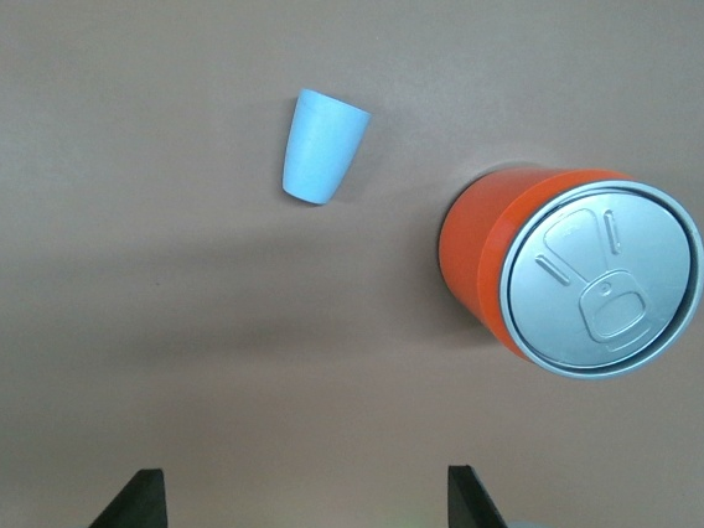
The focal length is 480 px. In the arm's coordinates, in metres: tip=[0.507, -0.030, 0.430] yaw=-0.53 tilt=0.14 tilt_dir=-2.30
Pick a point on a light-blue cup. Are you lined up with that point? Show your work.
Light-blue cup: at (329, 127)
Spot straight below the gripper: (336, 257)
Gap right in the image ≈ -0.004 m
Gap up in the image ≈ 0.145 m
Image right, in the arm's axes = (cos(yaw), sin(yaw)) = (cos(-0.53), sin(-0.53)) = (0.863, -0.506)
Image up, in the arm's axes = (-sin(yaw), cos(yaw)) = (0.506, 0.863)
Move = gap right · image right + gap up · image up = -0.004 · (0.863, -0.506) + 0.145 · (0.506, 0.863) = (0.070, 0.127) m
New position = tip + move = (0.507, -0.030) + (0.070, 0.127) = (0.577, 0.097) m
Distance to move = √(0.070² + 0.127²) = 0.145 m
Lined up (within 0.02 m)? 0.145 ≥ 0.02, so no
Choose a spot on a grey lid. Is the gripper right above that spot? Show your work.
Grey lid: at (604, 272)
Spot straight below the gripper: (336, 257)
Gap right in the image ≈ 0.218 m
Gap up in the image ≈ 0.021 m, ignoring height (the point only appears below the landing spot because of the viewpoint)
Image right, in the arm's axes = (cos(yaw), sin(yaw)) = (cos(-0.53), sin(-0.53)) = (0.863, -0.506)
Image up, in the arm's axes = (-sin(yaw), cos(yaw)) = (0.506, 0.863)
Move = gap right · image right + gap up · image up = 0.218 · (0.863, -0.506) + 0.021 · (0.506, 0.863) = (0.199, -0.092) m
New position = tip + move = (0.507, -0.030) + (0.199, -0.092) = (0.706, -0.122) m
Distance to move = √(0.199² + (-0.092)²) = 0.219 m
Lined up (within 0.02 m)? 0.219 ≥ 0.02, so no
